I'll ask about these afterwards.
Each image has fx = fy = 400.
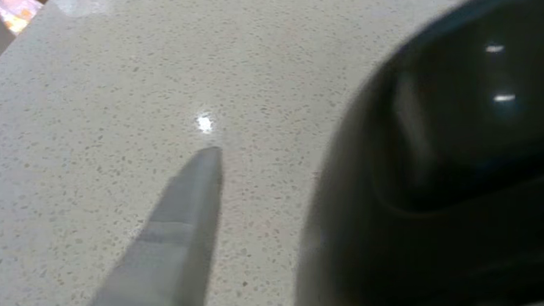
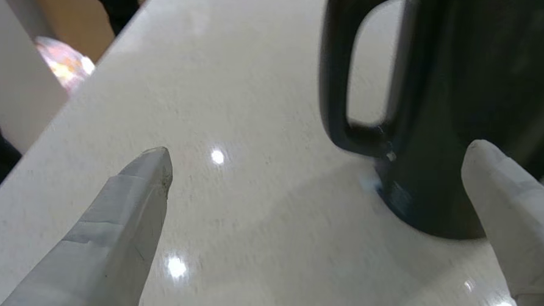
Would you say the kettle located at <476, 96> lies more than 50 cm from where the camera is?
Nope.
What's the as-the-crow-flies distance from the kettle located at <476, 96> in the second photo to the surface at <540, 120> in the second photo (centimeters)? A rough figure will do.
Around 4 cm.
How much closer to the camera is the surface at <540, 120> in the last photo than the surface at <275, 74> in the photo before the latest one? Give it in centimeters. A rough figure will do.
13 cm.
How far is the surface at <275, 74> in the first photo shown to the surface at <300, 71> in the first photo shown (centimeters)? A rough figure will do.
Around 2 cm.
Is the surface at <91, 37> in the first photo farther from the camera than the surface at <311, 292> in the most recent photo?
Yep.
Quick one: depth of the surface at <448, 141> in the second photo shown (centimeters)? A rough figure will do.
Around 28 cm.
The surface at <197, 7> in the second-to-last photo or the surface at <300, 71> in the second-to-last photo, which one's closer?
The surface at <300, 71> in the second-to-last photo.
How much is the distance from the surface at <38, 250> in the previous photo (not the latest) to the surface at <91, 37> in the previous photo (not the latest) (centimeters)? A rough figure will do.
Around 24 cm.
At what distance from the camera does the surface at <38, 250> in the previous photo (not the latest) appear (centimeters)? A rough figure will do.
Around 29 cm.
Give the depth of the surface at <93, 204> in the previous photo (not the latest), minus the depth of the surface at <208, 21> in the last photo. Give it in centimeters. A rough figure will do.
-37 cm.
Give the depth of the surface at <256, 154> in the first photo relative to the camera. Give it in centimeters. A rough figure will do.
Around 32 cm.
